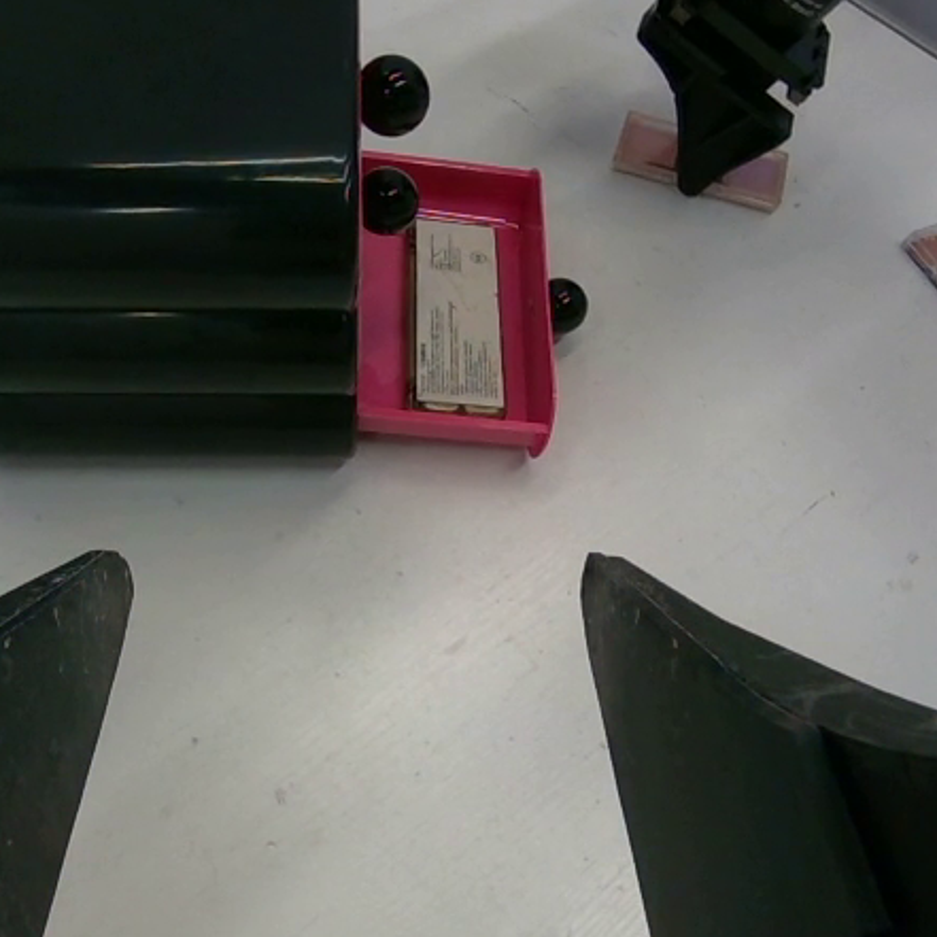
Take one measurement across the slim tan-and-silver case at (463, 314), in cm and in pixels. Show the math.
Physical span ≈ 4.5 cm
Opposite edges: (415, 314), (498, 314)
Span in pixels = 498 - 415 = 83 px
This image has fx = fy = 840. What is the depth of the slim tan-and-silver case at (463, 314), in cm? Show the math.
Distance from the camera = focal length * physical span / span in pixels = 840 * 4.5 / 83 = 45.5 cm
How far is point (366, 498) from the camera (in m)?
0.421
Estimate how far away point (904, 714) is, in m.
0.078
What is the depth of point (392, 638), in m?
0.390
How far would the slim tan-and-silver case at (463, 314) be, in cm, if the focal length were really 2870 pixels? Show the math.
Distance from the camera = focal length * physical span / span in pixels = 2870 * 4.5 / 83 = 155.6 cm
